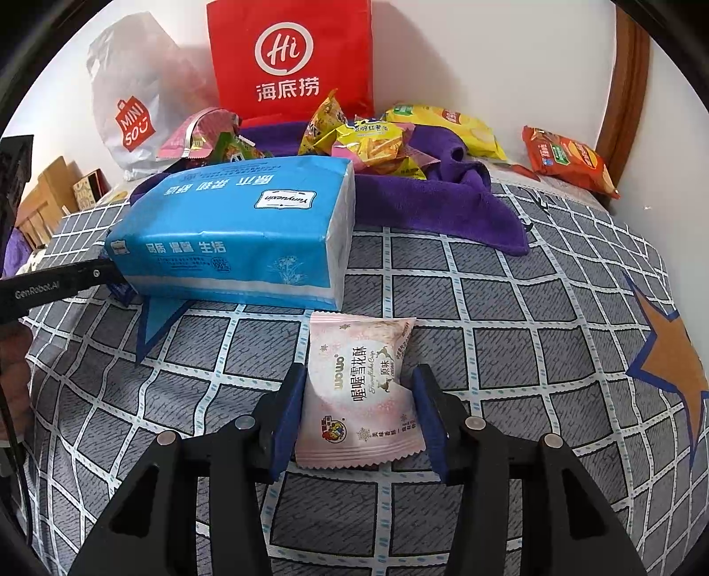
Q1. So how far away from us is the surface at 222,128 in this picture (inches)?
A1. 7.5

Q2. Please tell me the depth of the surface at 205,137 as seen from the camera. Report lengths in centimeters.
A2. 17.9

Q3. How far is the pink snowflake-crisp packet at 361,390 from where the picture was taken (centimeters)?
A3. 10.2

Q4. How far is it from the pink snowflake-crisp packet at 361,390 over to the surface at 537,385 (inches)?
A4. 3.7

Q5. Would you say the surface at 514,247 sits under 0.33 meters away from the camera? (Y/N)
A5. Y

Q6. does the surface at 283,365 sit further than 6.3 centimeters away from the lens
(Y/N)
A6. Y

